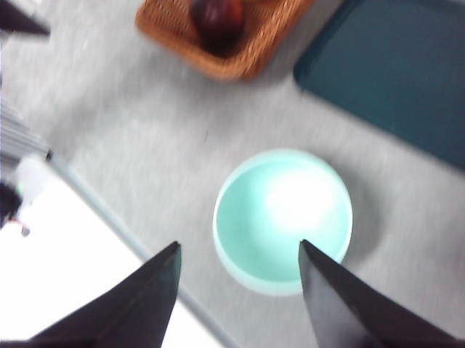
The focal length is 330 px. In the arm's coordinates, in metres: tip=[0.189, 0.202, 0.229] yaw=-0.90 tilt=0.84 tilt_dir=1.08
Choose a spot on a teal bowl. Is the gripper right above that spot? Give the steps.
Teal bowl: pixel (282, 217)
Where the gripper would land: (327, 283)
Gap right in the image ≈ -0.039 m
Gap up in the image ≈ 0.062 m
Image right, in the arm's axes = (cos(yaw), sin(yaw)) = (cos(-0.90), sin(-0.90)) = (0.622, -0.783)
Image up, in the arm's axes = (-sin(yaw), cos(yaw)) = (0.783, 0.622)
Move = gap right × image right + gap up × image up = -0.039 × (0.622, -0.783) + 0.062 × (0.783, 0.622) = (0.024, 0.069) m
Target = tip + move = (0.189, 0.202) + (0.024, 0.069) = (0.213, 0.271) m
Length of the move = √(0.024² + 0.069²) = 0.073 m
Lined up (within 0.02 m)? 0.073 ≥ 0.02, so no
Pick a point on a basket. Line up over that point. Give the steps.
Basket: pixel (246, 54)
Where the gripper would land: (327, 283)
Gap right in the image ≈ -0.050 m
Gap up in the image ≈ 0.218 m
Image right, in the arm's axes = (cos(yaw), sin(yaw)) = (cos(-0.90), sin(-0.90)) = (0.622, -0.783)
Image up, in the arm's axes = (-sin(yaw), cos(yaw)) = (0.783, 0.622)
Move = gap right × image right + gap up × image up = -0.050 × (0.622, -0.783) + 0.218 × (0.783, 0.622) = (0.140, 0.175) m
Target = tip + move = (0.189, 0.202) + (0.140, 0.175) = (0.329, 0.377) m
Length of the move = √(0.140² + 0.175²) = 0.224 m
Lined up before the move (within 0.02 m)? 0.224 ≥ 0.02, so no
